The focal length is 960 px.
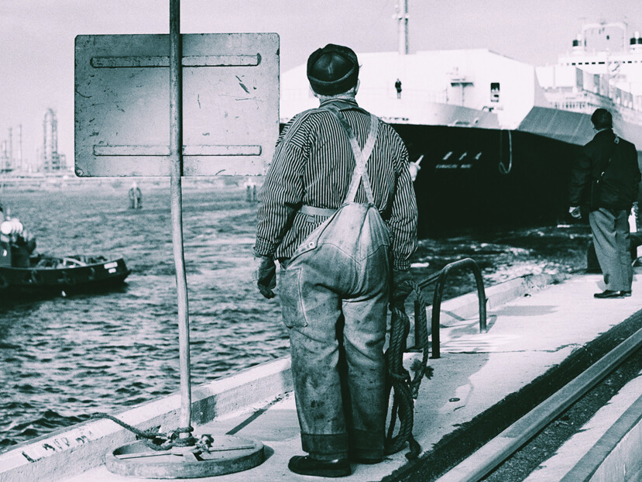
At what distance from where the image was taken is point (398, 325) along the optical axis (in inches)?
159

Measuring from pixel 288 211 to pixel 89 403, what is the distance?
11546 mm

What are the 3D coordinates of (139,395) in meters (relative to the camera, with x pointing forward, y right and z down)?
(14.92, -2.84, 2.42)

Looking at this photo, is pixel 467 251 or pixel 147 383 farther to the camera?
pixel 467 251

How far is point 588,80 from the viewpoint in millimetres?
47074

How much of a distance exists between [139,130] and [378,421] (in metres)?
1.61

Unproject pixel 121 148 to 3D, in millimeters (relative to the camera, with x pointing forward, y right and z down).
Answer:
(4151, -869, -404)

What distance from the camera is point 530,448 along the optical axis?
14.1ft

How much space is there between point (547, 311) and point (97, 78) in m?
5.92

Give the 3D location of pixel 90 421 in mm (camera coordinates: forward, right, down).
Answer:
(4473, -1083, 848)

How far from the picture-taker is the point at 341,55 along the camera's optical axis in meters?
3.95

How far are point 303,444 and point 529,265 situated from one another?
25823 millimetres

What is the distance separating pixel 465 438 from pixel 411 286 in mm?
904

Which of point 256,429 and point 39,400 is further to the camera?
point 39,400

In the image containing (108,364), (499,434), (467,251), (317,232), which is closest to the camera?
(317,232)

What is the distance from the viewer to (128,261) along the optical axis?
43596 mm

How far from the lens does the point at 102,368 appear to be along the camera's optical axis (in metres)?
17.6

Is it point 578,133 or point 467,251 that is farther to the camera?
point 578,133

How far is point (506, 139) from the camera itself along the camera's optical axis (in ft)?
119

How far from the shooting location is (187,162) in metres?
4.12

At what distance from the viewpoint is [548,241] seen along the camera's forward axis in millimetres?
37789

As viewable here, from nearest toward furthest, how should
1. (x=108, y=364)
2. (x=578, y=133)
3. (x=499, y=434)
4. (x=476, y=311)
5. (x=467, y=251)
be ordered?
(x=499, y=434) → (x=476, y=311) → (x=108, y=364) → (x=467, y=251) → (x=578, y=133)

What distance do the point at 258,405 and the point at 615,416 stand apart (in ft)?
6.35
